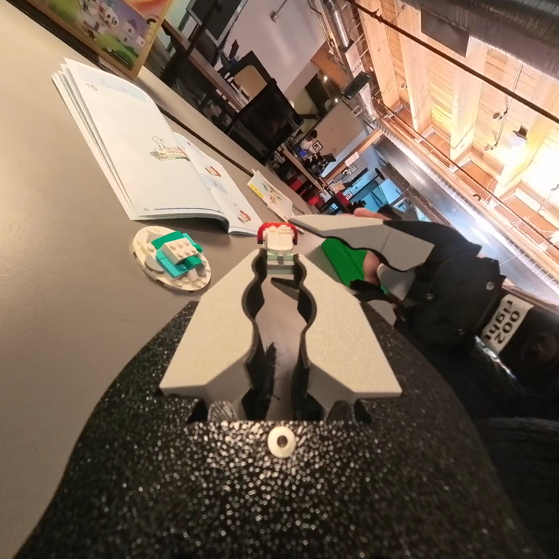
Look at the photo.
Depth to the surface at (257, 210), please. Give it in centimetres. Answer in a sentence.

The depth is 42.6cm.

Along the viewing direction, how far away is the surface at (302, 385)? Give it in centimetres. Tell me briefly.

Close to 21.3cm.

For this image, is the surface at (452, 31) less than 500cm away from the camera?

Yes

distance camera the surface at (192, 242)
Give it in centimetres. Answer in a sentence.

It's about 20.7cm away.

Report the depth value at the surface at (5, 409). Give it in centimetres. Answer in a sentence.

That's 8.3cm.

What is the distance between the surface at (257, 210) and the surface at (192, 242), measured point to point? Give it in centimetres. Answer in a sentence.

That's roughly 24.1cm.

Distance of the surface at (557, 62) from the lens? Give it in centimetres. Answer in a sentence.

That's 178.1cm.

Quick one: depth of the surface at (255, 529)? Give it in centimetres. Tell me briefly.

Estimated at 3.9cm.

